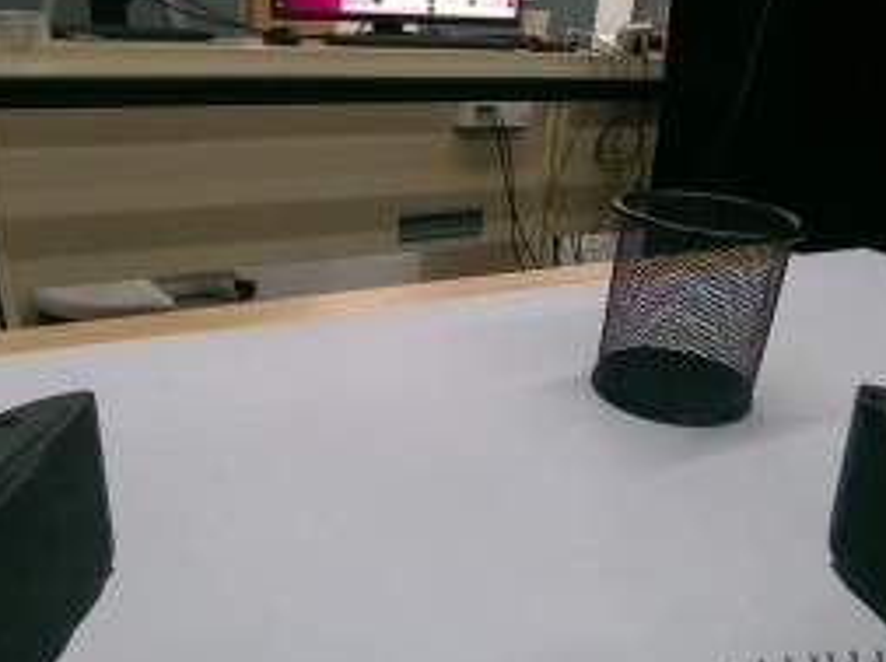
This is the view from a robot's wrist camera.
The physical width of the cup at (705, 243) comes out to 7.4 cm.
